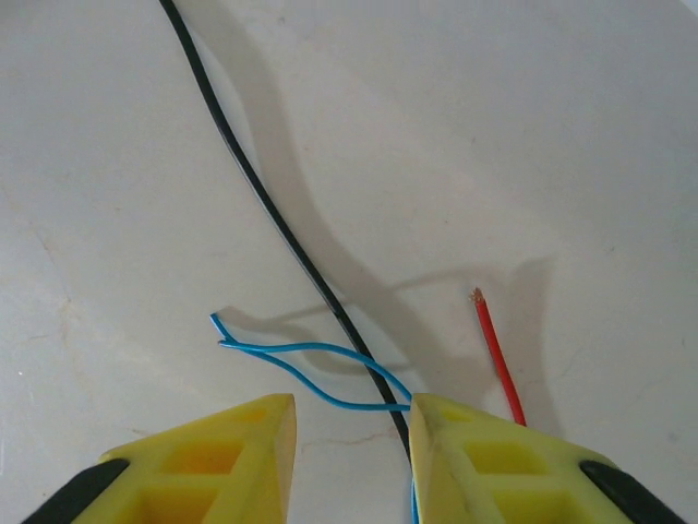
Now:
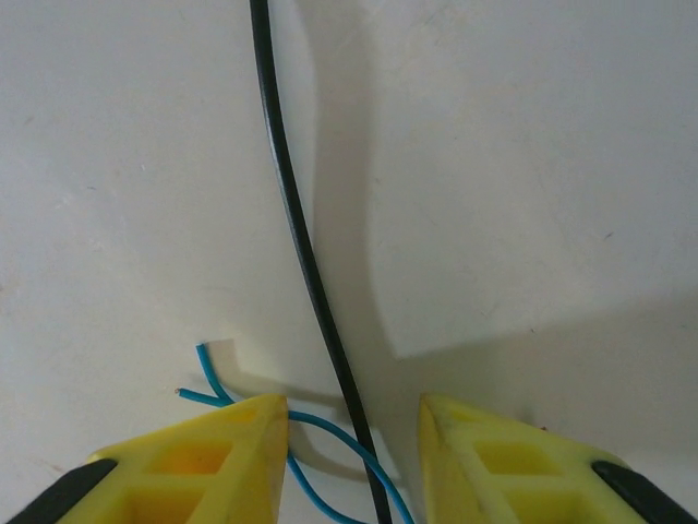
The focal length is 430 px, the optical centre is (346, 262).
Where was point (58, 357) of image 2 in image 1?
[118, 340]
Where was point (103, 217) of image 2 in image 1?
[129, 227]
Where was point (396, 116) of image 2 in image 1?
[305, 102]
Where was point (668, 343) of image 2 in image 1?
[542, 203]
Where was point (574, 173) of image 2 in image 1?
[433, 105]
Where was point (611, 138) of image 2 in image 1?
[449, 76]
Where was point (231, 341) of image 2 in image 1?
[238, 290]
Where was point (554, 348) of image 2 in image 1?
[465, 230]
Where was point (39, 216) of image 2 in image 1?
[86, 239]
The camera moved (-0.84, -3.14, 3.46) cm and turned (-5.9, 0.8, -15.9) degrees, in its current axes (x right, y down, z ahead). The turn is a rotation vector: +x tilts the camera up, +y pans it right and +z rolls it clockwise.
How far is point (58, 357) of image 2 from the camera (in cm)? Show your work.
In image 1: (118, 340)
Lens distortion: small
With the camera's turn undone = (118, 340) rotated by (5.9, -0.8, 15.9) degrees = (105, 230)
Disparity in y = 230 - 357 = -127 px
Pixels from centre = 230 - 262 = -32 px
Depth = (focal length · move down - pixels from centre · move ahead) / disparity = (430 · (-3.14) - (-32) · 3.46) / (-127) = (-1350.2 - (-110.72)) / (-127) = -1239.48 / (-127) = 9.8 cm
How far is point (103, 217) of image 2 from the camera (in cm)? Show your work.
In image 1: (129, 227)
Lens distortion: small
With the camera's turn undone = (129, 227) rotated by (5.9, -0.8, 15.9) degrees = (141, 121)
Disparity in y = 121 - 217 = -96 px
Pixels from centre = 121 - 262 = -141 px
Depth = (focal length · move down - pixels from centre · move ahead) / disparity = (430 · (-3.14) - (-141) · 3.46) / (-96) = (-1350.2 - (-487.86)) / (-96) = -862.34 / (-96) = 9.0 cm
